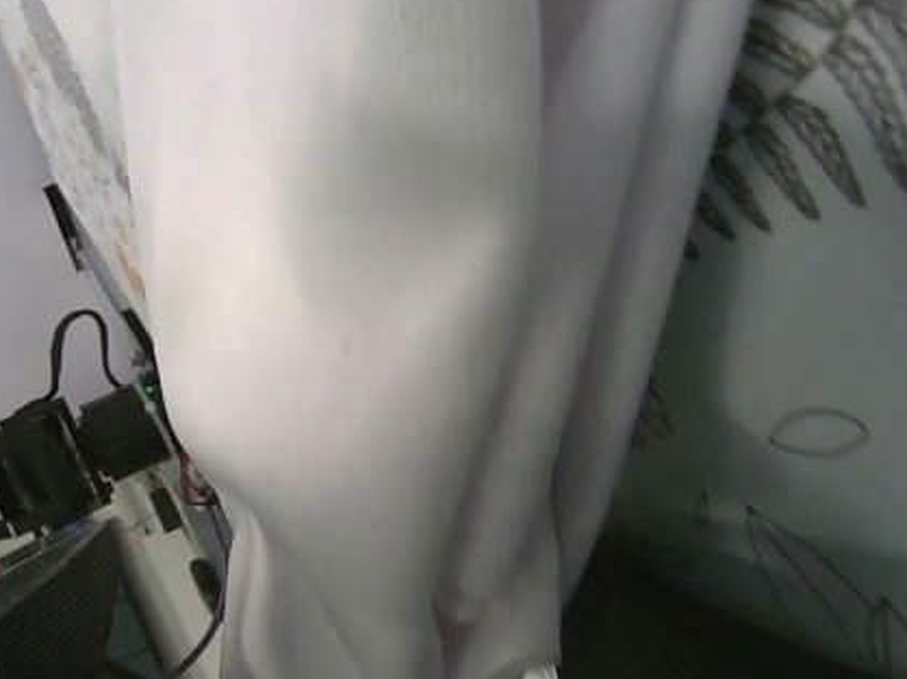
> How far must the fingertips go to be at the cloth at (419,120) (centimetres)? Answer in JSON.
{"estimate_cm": 8.7}
